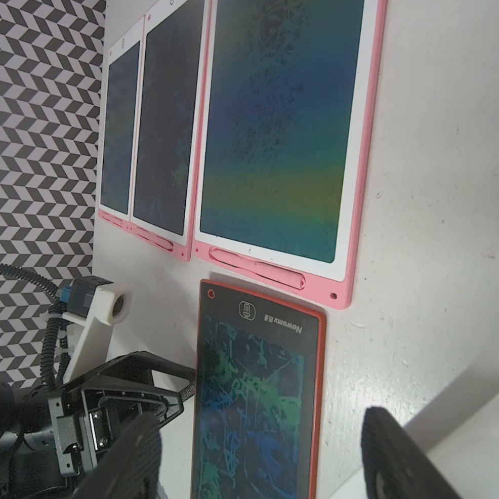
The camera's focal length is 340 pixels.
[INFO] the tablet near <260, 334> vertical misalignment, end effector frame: 85 millimetres down
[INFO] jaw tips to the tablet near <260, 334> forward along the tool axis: 127 millimetres
